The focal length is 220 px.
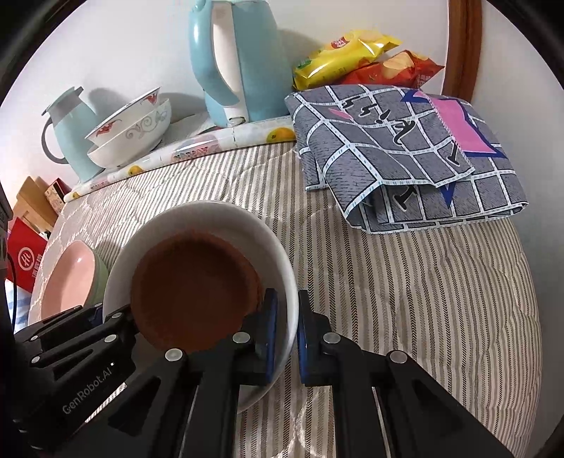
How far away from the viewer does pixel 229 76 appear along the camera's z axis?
0.211 meters

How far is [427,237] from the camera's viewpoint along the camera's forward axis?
0.169 m

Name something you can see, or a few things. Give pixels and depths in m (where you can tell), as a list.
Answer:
- pink plate [68, 281]
- pale blue jug [71, 130]
- folded grey checked cloth [405, 152]: 0.175 m
- brown bowl [197, 281]: 0.119 m
- blue kettle [232, 60]: 0.195 m
- white bowl [197, 217]: 0.135 m

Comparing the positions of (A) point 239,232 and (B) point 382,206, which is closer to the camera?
(A) point 239,232

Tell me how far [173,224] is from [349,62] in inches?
12.32

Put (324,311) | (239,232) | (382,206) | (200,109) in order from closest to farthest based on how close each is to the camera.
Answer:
1. (239,232)
2. (324,311)
3. (382,206)
4. (200,109)

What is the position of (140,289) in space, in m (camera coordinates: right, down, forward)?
(-0.080, 0.027, 0.098)

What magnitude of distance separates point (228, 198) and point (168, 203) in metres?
0.087

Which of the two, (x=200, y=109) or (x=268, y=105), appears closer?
(x=268, y=105)

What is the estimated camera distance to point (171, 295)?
11.0 cm

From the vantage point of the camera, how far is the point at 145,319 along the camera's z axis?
0.305ft

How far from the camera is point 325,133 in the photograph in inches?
6.46

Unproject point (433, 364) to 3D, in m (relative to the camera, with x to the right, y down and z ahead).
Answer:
(0.112, 0.095, 0.116)

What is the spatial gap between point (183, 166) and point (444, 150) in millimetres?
337

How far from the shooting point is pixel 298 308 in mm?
92

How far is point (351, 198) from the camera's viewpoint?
140mm

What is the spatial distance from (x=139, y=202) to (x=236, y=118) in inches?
7.24

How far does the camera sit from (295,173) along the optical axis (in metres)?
0.232
